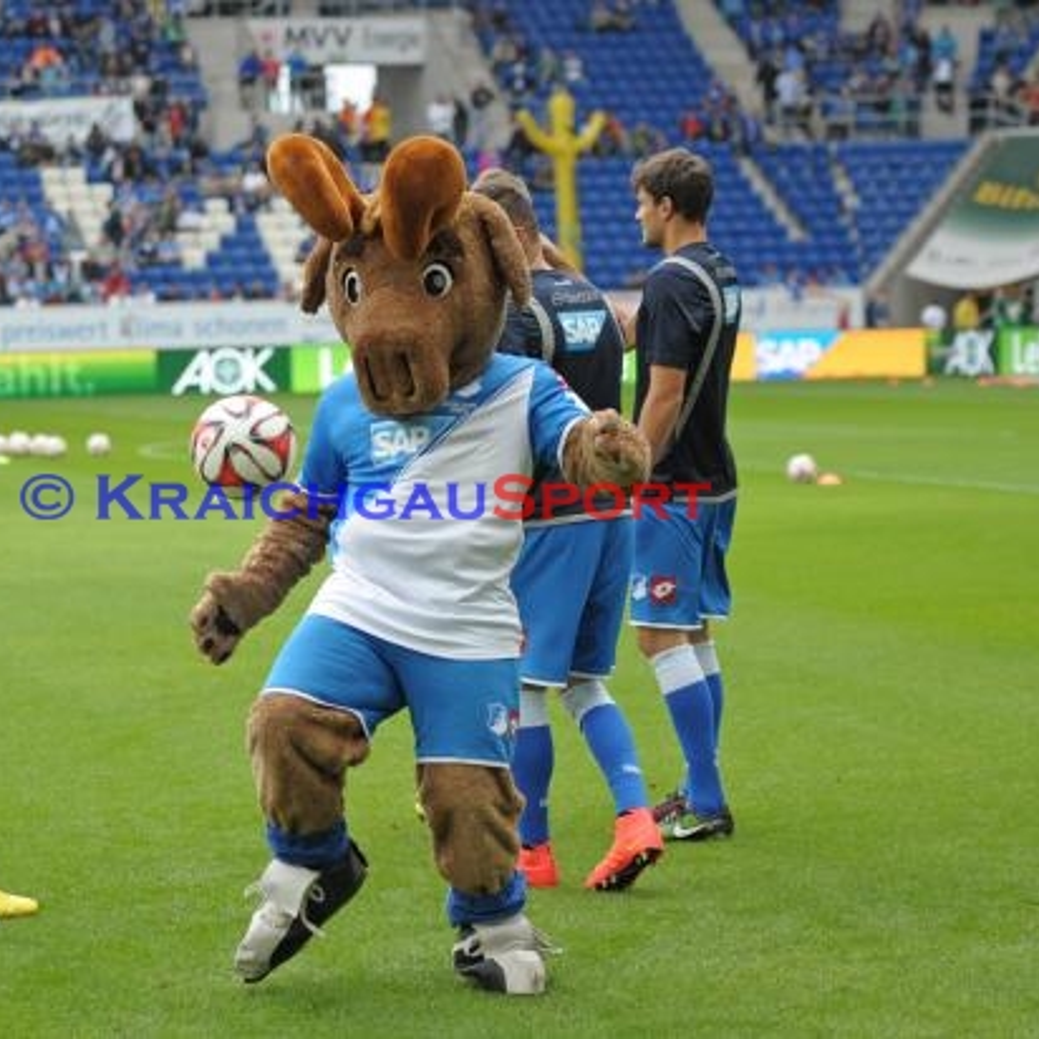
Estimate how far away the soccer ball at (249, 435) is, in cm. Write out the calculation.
Endpoints: (190, 440), (296, 440)
Real size ≈ 31.6 cm
Size in the image = 296 - 190 = 106 px
Focal length ≈ 2470 px
Depth = focal length × real size / size in the image = 2470 × 31.6 / 106 = 736.3 cm
